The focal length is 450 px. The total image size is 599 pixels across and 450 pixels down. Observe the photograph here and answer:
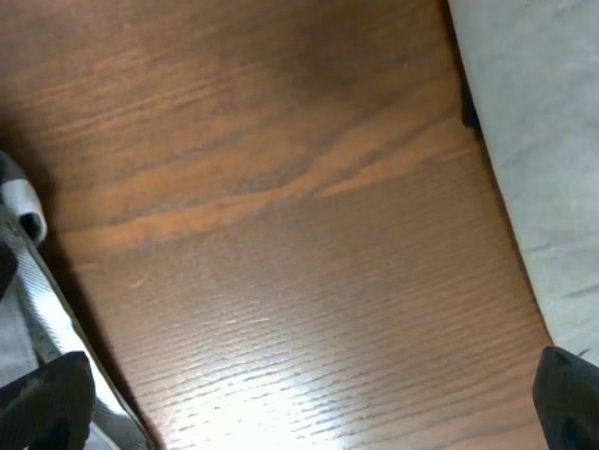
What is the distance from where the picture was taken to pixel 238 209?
0.27 metres

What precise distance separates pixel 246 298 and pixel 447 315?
0.394 feet

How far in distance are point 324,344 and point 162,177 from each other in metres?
0.14

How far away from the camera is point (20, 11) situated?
10.76 inches

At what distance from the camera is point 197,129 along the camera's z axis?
271 mm

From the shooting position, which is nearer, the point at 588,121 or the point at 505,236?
the point at 588,121

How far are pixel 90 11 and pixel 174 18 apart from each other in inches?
2.04

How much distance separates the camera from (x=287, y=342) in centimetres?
27.0

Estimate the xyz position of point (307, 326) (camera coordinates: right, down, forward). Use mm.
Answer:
(5, 60, 269)

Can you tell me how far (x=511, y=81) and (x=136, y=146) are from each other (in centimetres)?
21.6

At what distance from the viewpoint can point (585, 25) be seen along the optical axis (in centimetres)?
22.6

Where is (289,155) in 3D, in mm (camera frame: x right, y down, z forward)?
(-6, -41, 269)

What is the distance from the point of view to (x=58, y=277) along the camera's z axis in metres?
0.28

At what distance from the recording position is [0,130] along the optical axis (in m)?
0.28

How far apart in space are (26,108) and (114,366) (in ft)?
0.54

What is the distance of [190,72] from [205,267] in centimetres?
11.8

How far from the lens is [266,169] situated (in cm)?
26.9

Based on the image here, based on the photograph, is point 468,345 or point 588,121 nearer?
point 588,121

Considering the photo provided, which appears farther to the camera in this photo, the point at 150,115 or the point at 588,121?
the point at 150,115

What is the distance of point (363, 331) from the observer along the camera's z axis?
26.8cm

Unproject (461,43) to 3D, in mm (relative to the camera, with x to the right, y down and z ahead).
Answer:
(89, -99, 243)
